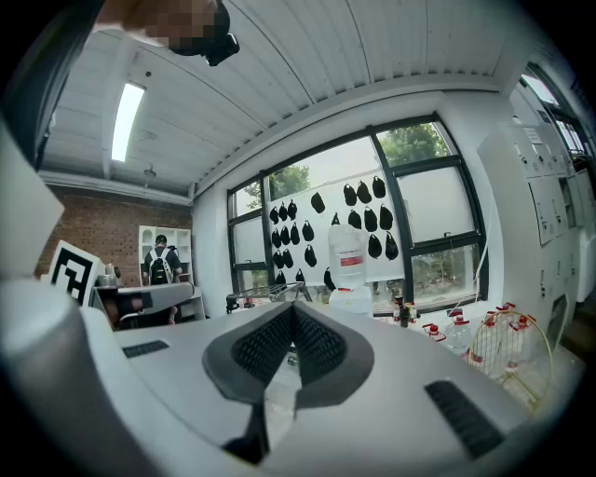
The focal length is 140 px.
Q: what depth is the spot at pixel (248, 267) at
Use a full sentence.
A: From the lens, the spot at pixel (248, 267) is about 2.14m away.
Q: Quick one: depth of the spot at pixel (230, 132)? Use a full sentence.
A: From the lens, the spot at pixel (230, 132) is about 1.46m away.
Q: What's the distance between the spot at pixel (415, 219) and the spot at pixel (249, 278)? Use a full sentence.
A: The actual distance between the spot at pixel (415, 219) and the spot at pixel (249, 278) is close to 2.41m.
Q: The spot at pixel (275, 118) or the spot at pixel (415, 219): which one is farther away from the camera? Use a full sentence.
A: Between the spot at pixel (275, 118) and the spot at pixel (415, 219), the greater distance from the camera belongs to the spot at pixel (275, 118).
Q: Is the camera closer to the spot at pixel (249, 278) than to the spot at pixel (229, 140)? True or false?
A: false
